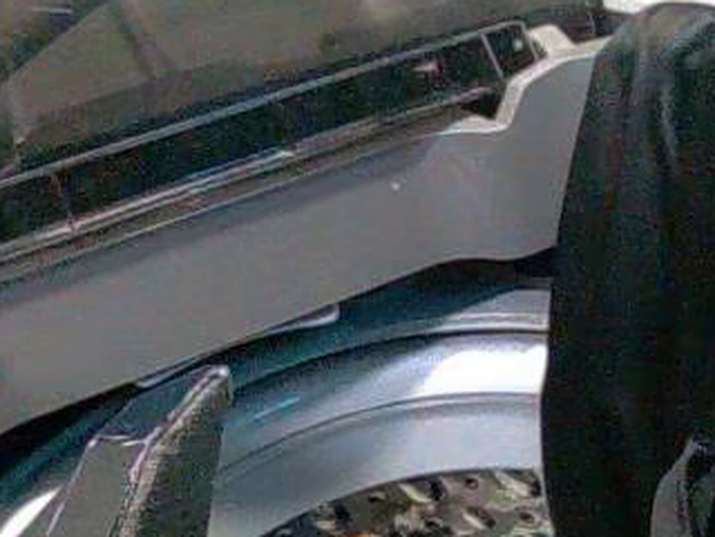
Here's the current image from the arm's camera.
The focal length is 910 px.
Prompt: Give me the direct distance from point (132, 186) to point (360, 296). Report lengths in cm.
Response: 13.6

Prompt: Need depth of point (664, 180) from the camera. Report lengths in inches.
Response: 14.0

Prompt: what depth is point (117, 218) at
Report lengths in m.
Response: 0.367

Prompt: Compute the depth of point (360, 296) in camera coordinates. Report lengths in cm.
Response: 45.8

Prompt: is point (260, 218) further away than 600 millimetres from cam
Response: no

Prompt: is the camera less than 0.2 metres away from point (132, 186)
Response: no

